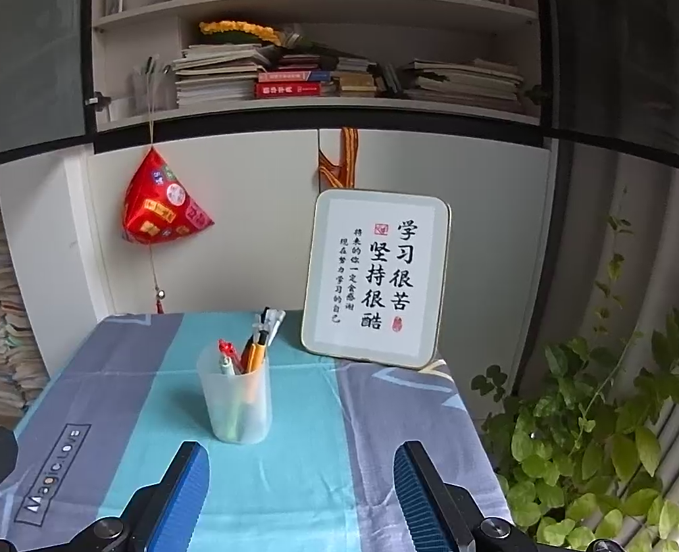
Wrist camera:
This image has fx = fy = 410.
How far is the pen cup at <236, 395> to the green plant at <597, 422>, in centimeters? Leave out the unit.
55.3
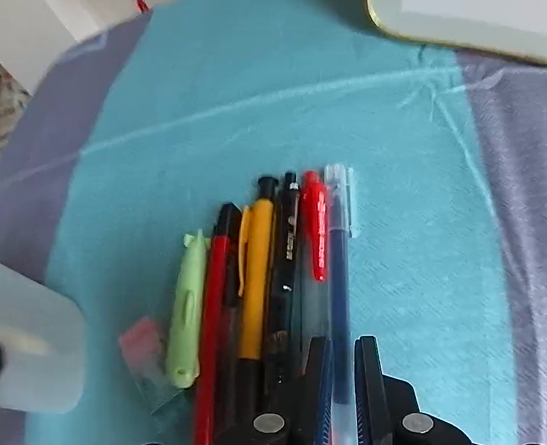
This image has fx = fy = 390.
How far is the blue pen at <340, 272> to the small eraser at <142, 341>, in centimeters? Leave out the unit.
9.0
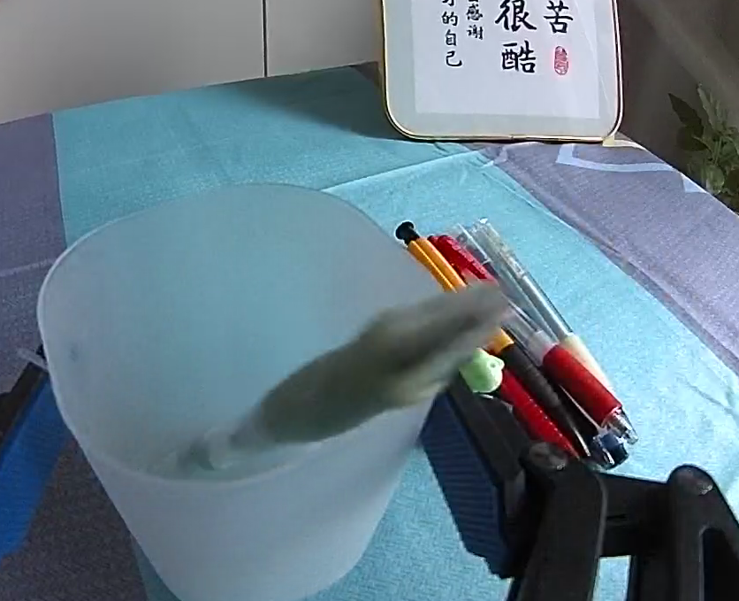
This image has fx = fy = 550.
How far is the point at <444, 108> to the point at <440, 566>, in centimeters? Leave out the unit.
27.9
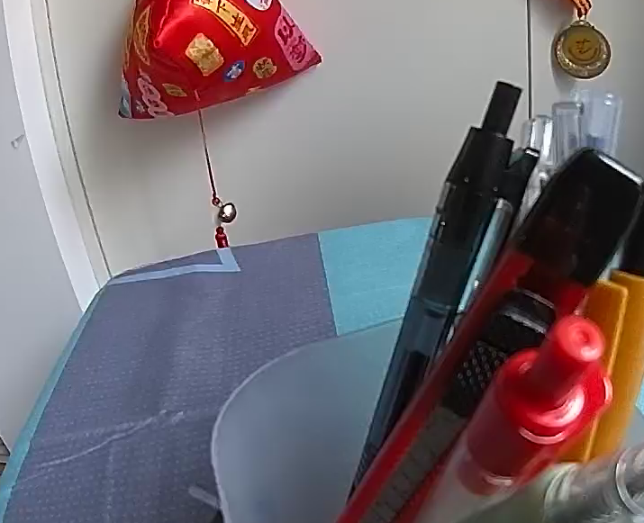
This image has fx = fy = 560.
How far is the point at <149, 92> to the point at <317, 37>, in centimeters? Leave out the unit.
18.1
